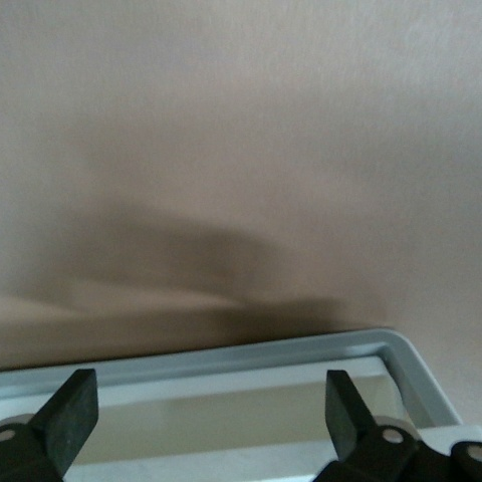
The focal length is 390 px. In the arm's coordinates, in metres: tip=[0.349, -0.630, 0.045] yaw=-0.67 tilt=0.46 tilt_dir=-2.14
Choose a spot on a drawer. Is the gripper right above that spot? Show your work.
Drawer: at (213, 356)
Spot straight below the gripper: (211, 307)
Error right in the image ≈ 0.000 m
Error up in the image ≈ -0.027 m
Image right, in the arm's axes = (cos(yaw), sin(yaw)) = (cos(-0.67), sin(-0.67)) = (0.784, -0.621)
Image up, in the arm's axes = (-sin(yaw), cos(yaw)) = (0.621, 0.784)
Move = error right × image right + error up × image up = 0.000 × (0.784, -0.621) + (-0.027) × (0.621, 0.784) = (-0.017, -0.021) m
Target = tip + move = (0.349, -0.630) + (-0.017, -0.021) = (0.332, -0.651) m
Length of the move = √((-0.017)² + (-0.021)²) = 0.027 m
Lined up (within 0.02 m)? 0.027 ≥ 0.02, so no
